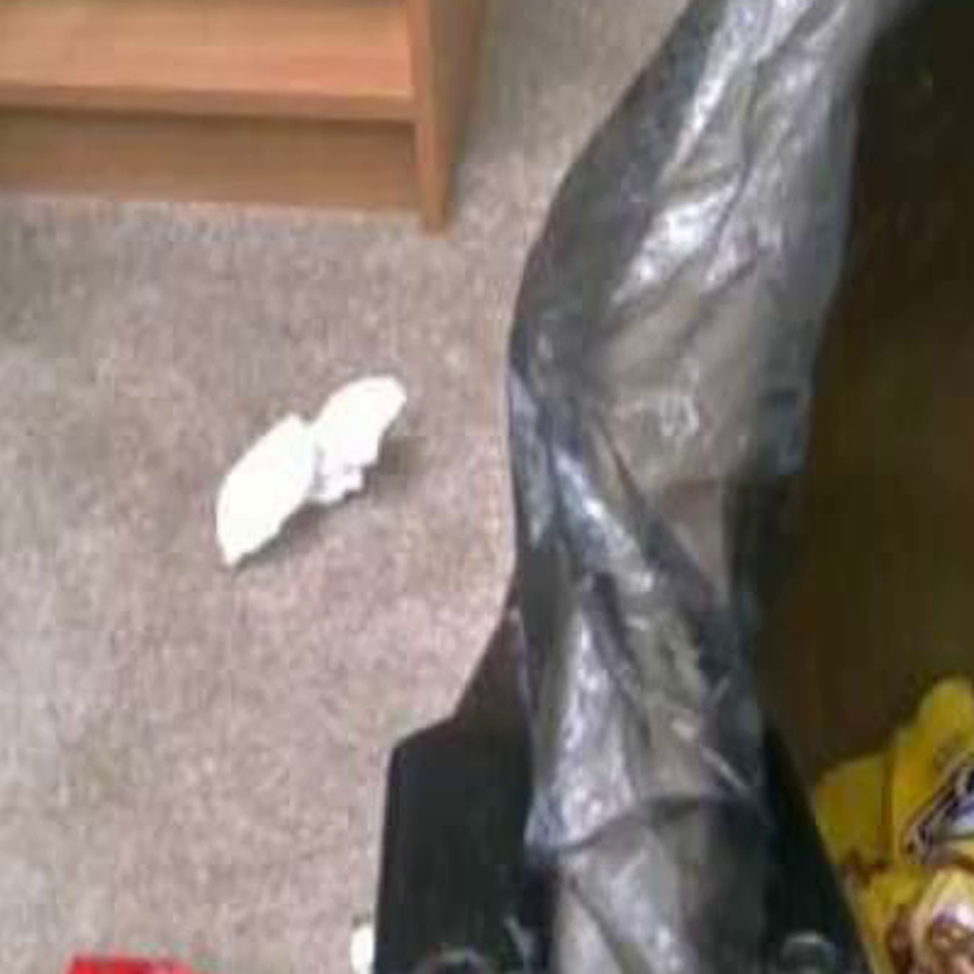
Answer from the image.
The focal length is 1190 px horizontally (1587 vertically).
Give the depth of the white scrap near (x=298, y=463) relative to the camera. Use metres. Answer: 0.64
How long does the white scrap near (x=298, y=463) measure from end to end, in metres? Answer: 0.11
